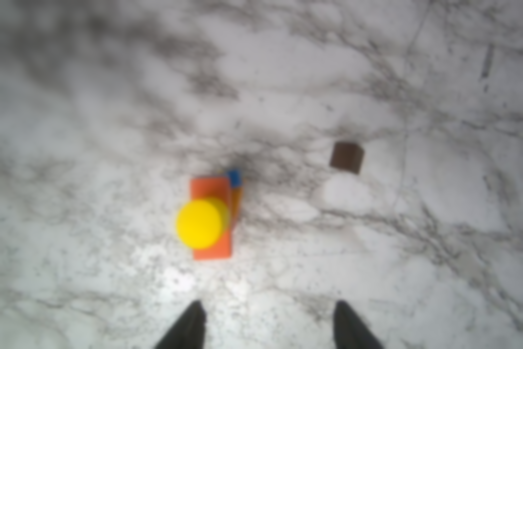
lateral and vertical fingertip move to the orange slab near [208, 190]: Left: 5 cm and up: 0 cm.
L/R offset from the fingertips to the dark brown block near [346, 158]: Right: 9 cm.
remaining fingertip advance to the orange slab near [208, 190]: 10 cm.
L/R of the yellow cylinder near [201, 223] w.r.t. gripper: Left.
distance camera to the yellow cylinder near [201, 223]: 15 cm.
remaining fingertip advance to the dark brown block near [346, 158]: 19 cm.
